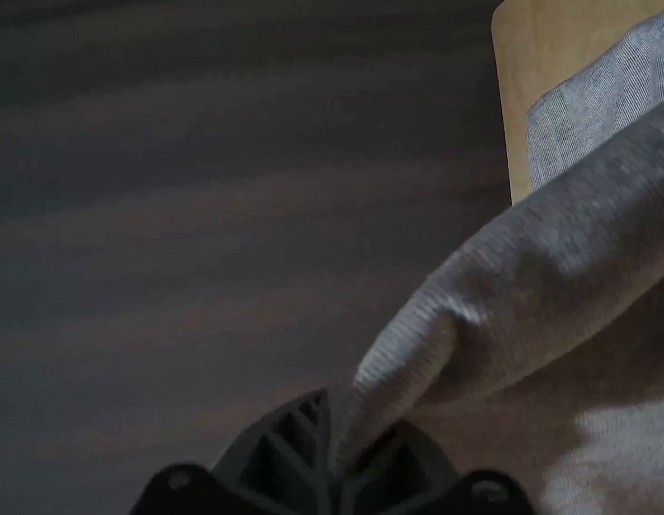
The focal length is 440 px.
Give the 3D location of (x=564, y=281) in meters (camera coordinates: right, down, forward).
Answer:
(0.054, 0.005, 0.098)

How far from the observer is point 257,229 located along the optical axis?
0.884 m

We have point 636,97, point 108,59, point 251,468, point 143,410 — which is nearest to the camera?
point 251,468

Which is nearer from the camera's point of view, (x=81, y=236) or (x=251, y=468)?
(x=251, y=468)

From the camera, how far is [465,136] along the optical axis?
3.090 ft

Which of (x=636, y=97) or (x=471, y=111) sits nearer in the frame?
(x=636, y=97)

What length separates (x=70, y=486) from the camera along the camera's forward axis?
0.889m

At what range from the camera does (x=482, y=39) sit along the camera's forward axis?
0.927 metres

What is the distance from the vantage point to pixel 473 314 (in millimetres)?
98

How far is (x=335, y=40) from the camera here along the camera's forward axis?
34.53 inches

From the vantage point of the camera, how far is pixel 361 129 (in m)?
0.901

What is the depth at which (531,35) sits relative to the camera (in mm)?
363

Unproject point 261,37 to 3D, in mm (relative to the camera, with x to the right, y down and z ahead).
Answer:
(-141, -437, 855)

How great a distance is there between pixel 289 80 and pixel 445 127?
1.122 ft

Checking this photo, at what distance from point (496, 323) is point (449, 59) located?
0.954 meters

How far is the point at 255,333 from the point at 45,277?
434 mm

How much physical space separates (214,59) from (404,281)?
0.597m

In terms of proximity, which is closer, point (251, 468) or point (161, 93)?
point (251, 468)

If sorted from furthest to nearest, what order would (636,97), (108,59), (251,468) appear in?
(108,59) → (636,97) → (251,468)

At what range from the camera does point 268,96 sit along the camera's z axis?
2.841 ft

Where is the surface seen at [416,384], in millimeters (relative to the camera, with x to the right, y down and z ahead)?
(19, 28, 96)

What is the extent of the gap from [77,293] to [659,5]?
3.151ft

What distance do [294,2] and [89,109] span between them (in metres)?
0.455
